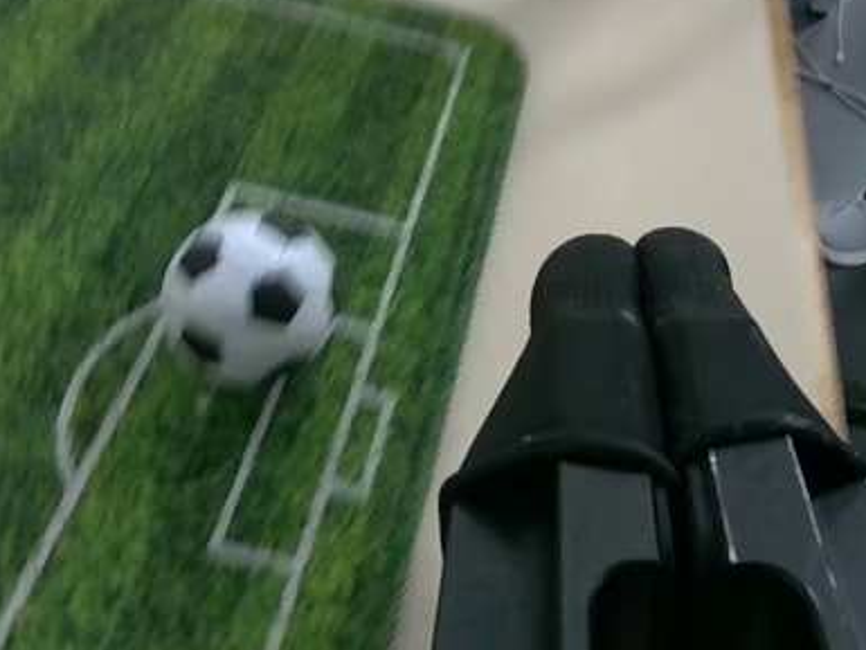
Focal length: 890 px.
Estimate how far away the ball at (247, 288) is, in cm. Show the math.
Physical span ≈ 2.5 cm
Opposite edges: (247, 212), (247, 385)
Span in pixels = 385 − 212 = 173 px
Depth = focal length × physical span ÷ span in pixels = 890 × 2.5 ÷ 173 = 12.9 cm
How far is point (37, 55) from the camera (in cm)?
16.9
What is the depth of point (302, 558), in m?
0.12
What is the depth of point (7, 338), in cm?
13.1
